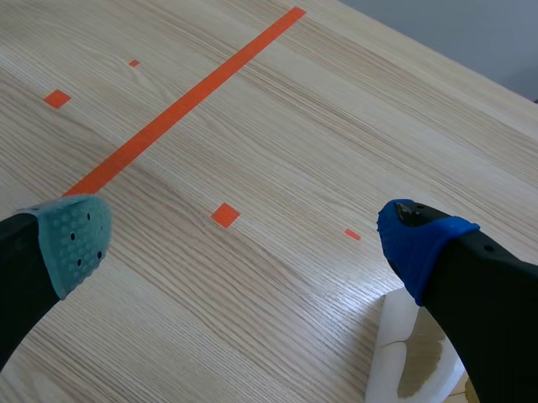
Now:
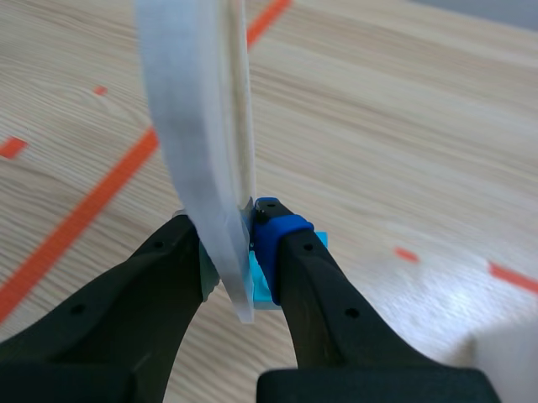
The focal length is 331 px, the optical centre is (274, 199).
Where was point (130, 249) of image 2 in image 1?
[149, 196]
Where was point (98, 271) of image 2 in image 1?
[123, 208]
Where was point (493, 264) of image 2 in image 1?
hidden
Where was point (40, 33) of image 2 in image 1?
out of view
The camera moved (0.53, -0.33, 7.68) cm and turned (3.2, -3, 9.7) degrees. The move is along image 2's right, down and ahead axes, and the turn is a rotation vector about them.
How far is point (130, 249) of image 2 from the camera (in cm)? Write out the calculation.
Same point in image 1: (149, 196)
Lens distortion: small
Corrected for the turn = (149, 196) rotated by (-3.2, 3, -9.7) degrees = (171, 234)
Disparity in x = 171 - 130 = 41 px
Pixels from centre = 171 - 274 = -103 px
Depth = (focal length * move right - pixels from centre * move ahead) / disparity = (331 * 0.53 - (-103) * 7.68) / 41 = (175.43 - (-791.04)) / 41 = 966.47 / 41 = 23.6 cm
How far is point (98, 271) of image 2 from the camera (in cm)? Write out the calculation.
Same point in image 1: (123, 208)
Lens distortion: small
Corrected for the turn = (123, 208) rotated by (-3.2, 3, -9.7) degrees = (148, 250)
Disparity in x = 148 - 98 = 50 px
Pixels from centre = 148 - 274 = -126 px
Depth = (focal length * move right - pixels from centre * move ahead) / disparity = (331 * 0.53 - (-126) * 7.68) / 50 = (175.43 - (-967.68)) / 50 = 1143.11 / 50 = 22.9 cm
